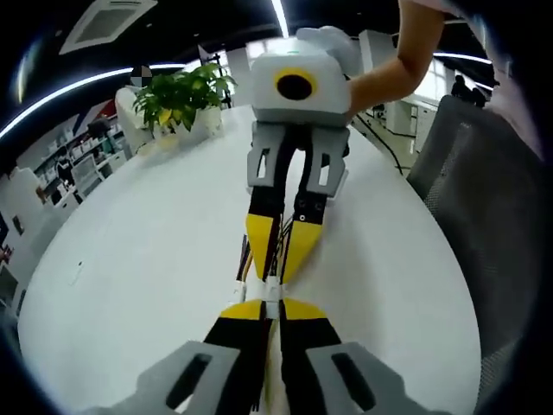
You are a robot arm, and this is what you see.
Tell me how far into the scene the spot at pixel x=197, y=164 sits, measured from the camera. Use cm.
41 cm
Please tell me the depth of the potted plant seen at x=181, y=97 as seen from the camera. Use cm.
45 cm
Which of the spot at pixel x=230, y=111 and the spot at pixel x=295, y=99 is the camera farther from?
the spot at pixel x=230, y=111
depth check: the white JST connector seen at x=271, y=290 beyond the spot at pixel x=193, y=360? True or false?
true
What depth would a depth sensor at the camera report for the spot at pixel x=310, y=284 in cm?
15 cm
which one is more distant the spot at pixel x=276, y=60 or the spot at pixel x=268, y=256
the spot at pixel x=268, y=256
For the log: distance between the white JST connector seen at x=271, y=290 and the potted plant seen at x=181, y=97 in cm?
63 cm
